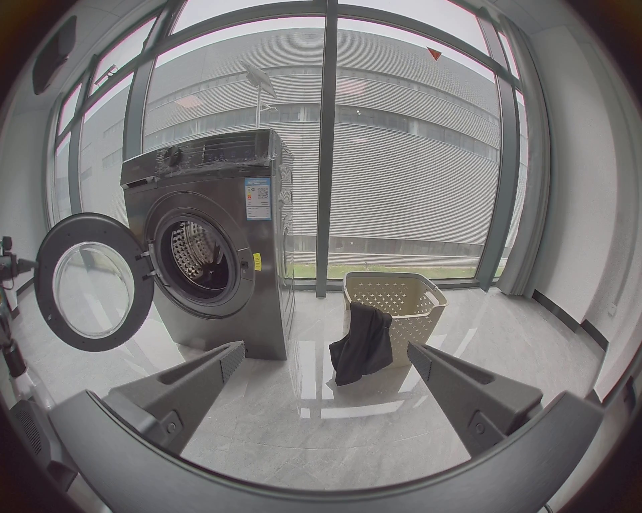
[request] Tell me the distance from the viewpoint to the point at (204, 234). I need it in centimeters.
[reply] 65.8 centimetres
[request] From this vantage point, how far off is the point at (204, 311) (centimeters)?
[reply] 56.2 centimetres
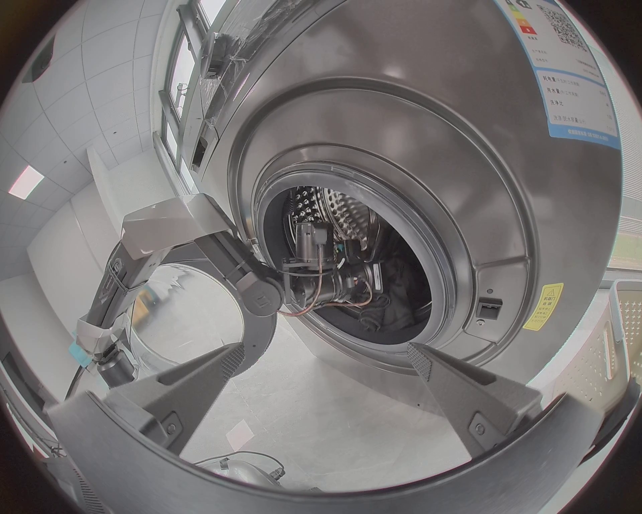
[request] Tell me the distance from the viewpoint to the point at (440, 251). I need it in centimeters.
[reply] 12.2 centimetres
[request] From this vantage point, how far off is the point at (415, 198) (centimeters)?
[reply] 11.3 centimetres
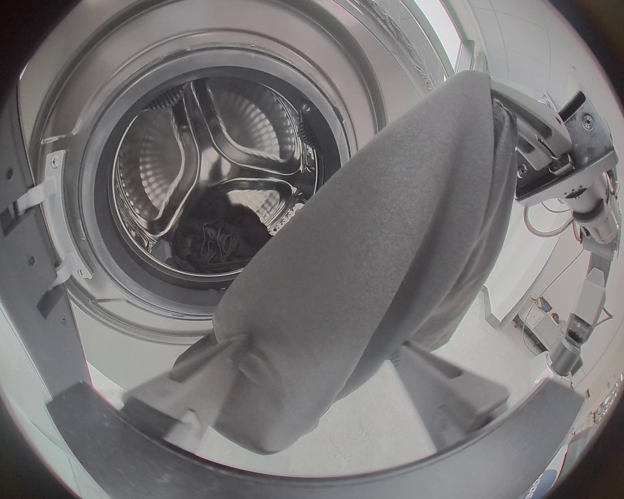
[request] Tell me the distance from the viewpoint to the point at (321, 122). I need it in centimeters.
[reply] 16.2 centimetres
[request] From this vantage point, how far off is the point at (204, 293) (centimeters)?
[reply] 23.3 centimetres
